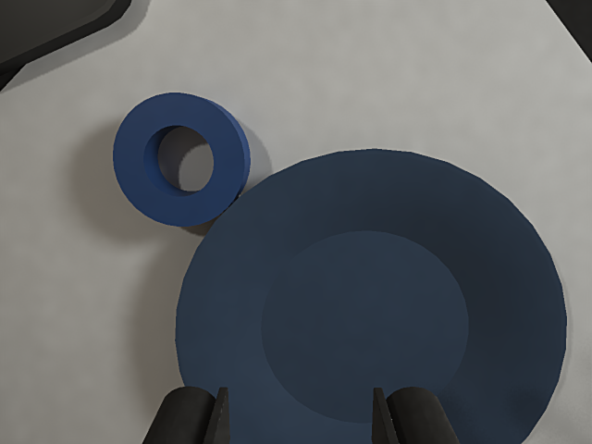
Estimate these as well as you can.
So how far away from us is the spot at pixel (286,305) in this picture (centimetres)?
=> Relative to the camera, the spot at pixel (286,305) sits at a depth of 23.0 cm.
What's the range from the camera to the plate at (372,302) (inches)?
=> The z-distance from the camera to the plate at (372,302) is 9.0 in.
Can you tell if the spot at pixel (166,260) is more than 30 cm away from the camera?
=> no
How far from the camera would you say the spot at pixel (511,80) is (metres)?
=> The depth of the spot at pixel (511,80) is 0.208 m.
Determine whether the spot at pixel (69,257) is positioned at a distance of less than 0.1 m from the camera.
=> no
